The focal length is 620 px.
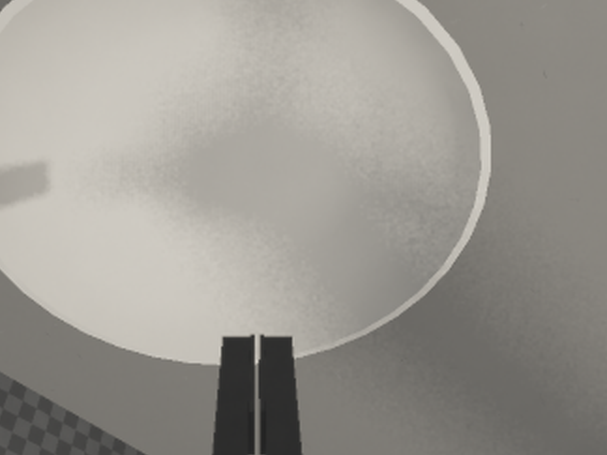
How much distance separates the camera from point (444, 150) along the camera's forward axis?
0.206 metres

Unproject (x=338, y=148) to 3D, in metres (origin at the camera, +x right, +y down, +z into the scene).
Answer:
(0.012, -0.029, 0.226)

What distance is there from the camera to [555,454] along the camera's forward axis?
1.261ft

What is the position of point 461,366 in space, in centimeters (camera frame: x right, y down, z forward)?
(7.9, 6.9, 32.3)

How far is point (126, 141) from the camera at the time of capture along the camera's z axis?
0.217 metres

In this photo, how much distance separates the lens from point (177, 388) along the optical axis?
32.4 cm

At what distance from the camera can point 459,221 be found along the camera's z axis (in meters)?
0.214

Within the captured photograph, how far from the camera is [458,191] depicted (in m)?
0.211

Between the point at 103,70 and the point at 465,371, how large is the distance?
0.233 m

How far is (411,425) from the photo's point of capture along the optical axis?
0.358 metres

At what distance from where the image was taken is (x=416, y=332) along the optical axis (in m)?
0.304
